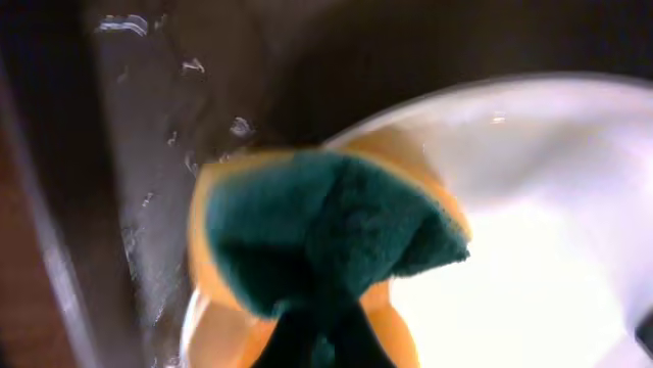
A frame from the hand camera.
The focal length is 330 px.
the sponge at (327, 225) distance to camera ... 8.6 centimetres.
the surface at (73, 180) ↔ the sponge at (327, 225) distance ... 7.6 centimetres.
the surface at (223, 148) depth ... 9.6 centimetres.
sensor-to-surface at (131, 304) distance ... 11.7 centimetres.
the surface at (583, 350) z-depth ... 14.0 centimetres.
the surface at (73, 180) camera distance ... 9.7 centimetres.
